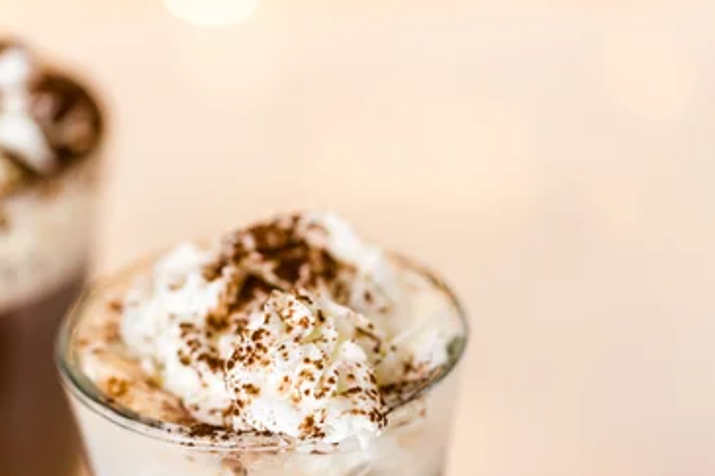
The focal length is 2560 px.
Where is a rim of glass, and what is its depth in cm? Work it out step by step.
Pixel: (181, 433)
Opposite edges: (63, 379), (463, 355)
Size in pixels = √((463 - 63)² + (379 - 355)²) = 401 px
Actual size ≈ 7.0 cm
Distance = focal length × actual size / size in pixels = 2560 × 7.0 / 401 = 44.7 cm
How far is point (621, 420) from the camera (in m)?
0.618
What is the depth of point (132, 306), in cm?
46.7
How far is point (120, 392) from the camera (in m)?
0.446
